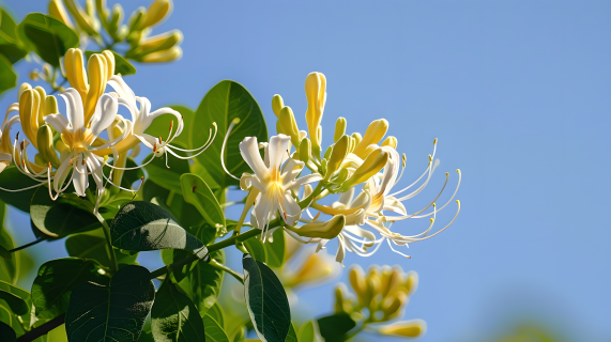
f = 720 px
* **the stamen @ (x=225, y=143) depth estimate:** 236 mm
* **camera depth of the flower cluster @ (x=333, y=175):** 229 mm
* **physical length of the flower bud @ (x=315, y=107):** 27 mm
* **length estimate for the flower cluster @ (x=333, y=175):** 76 mm
